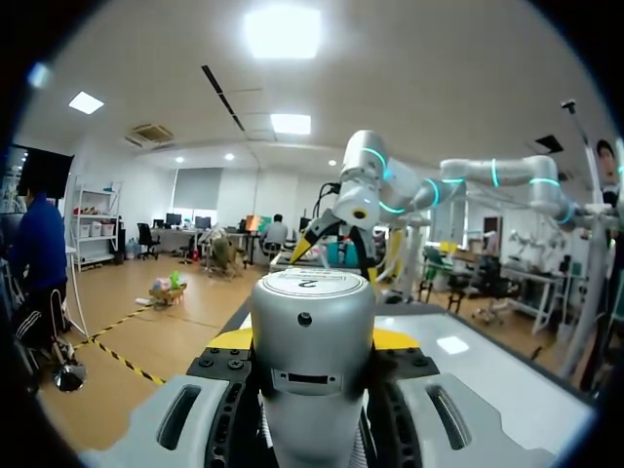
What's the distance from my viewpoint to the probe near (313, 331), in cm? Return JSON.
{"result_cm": 6.4}
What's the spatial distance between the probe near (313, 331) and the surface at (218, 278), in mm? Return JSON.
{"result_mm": 3710}
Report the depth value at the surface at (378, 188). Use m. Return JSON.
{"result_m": 0.409}
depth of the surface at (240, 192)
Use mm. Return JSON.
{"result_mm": 4666}
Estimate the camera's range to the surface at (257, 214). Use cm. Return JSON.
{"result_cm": 473.1}
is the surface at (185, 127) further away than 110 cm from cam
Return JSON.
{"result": true}
